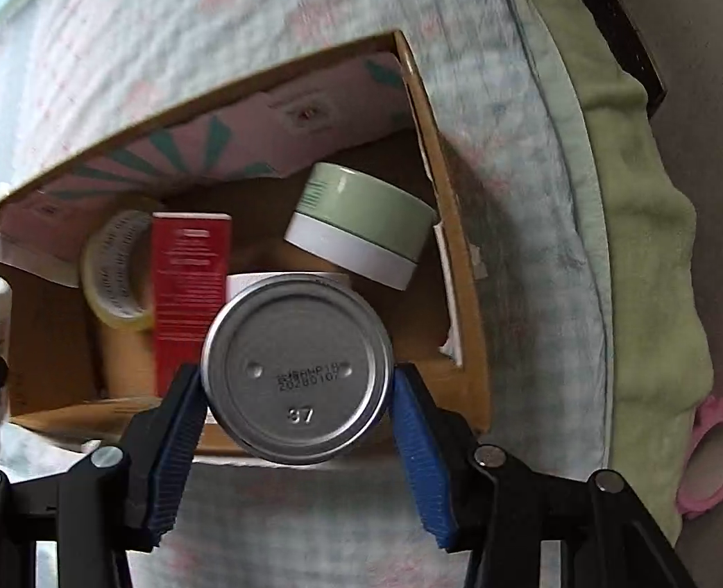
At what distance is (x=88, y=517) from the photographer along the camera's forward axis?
0.183 ft

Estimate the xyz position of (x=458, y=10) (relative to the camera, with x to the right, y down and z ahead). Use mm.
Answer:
(74, -188, 238)

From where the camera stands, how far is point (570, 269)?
219 millimetres

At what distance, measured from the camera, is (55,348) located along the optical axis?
0.886ft

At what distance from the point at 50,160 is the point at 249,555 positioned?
1.382 feet

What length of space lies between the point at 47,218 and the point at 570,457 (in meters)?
0.402

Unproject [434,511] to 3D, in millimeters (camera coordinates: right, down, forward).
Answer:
(16, 45, 79)

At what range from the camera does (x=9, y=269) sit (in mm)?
238

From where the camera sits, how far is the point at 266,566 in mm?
261

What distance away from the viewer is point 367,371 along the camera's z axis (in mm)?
117

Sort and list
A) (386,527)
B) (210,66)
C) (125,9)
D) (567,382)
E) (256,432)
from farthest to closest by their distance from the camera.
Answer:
(125,9)
(210,66)
(386,527)
(567,382)
(256,432)

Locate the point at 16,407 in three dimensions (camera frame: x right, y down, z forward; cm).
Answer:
(-24.3, 8.9, 22.7)

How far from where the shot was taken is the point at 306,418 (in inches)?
4.49

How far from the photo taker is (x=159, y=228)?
0.670 ft

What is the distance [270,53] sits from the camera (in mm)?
278

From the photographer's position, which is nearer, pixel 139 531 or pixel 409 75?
pixel 139 531

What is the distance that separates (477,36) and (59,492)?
0.997 ft

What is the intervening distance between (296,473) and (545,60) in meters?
0.312

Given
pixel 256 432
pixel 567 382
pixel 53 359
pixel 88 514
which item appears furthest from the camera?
pixel 53 359

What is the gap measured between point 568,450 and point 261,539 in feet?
0.697

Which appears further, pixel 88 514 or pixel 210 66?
pixel 210 66

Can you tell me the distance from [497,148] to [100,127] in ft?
1.124

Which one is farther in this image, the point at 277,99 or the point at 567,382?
the point at 567,382
